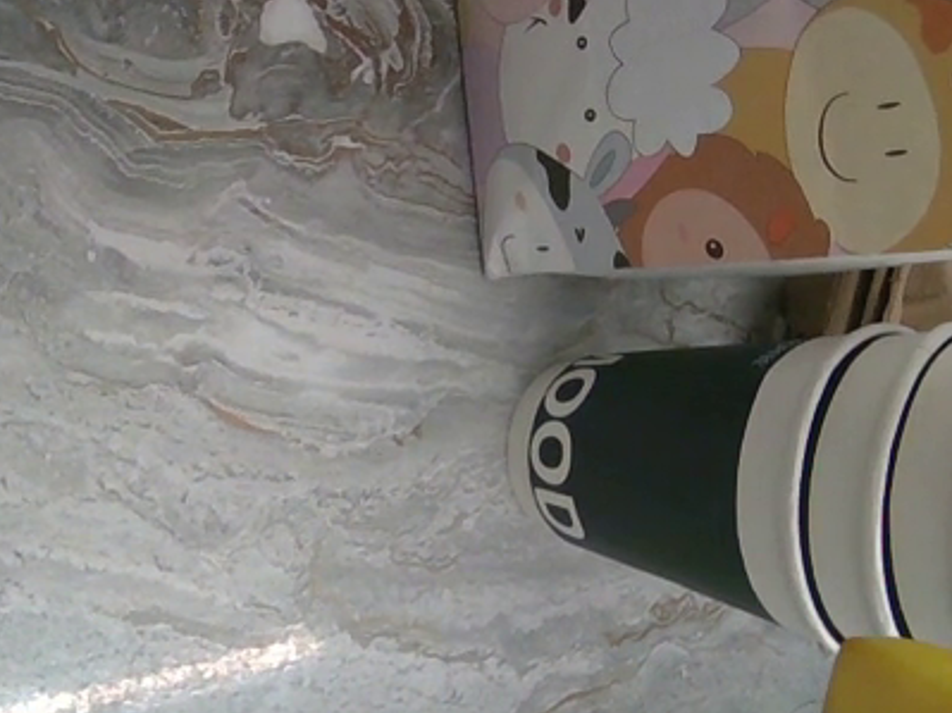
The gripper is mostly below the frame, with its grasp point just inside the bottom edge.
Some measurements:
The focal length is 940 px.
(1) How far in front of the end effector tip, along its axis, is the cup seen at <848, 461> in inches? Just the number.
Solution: 4.3
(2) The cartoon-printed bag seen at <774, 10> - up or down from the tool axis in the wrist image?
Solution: up
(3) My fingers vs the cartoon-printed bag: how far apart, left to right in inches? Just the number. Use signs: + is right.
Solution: 3.5
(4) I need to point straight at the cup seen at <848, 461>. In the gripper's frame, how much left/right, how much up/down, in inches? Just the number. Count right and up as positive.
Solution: (4.4, -1.7)
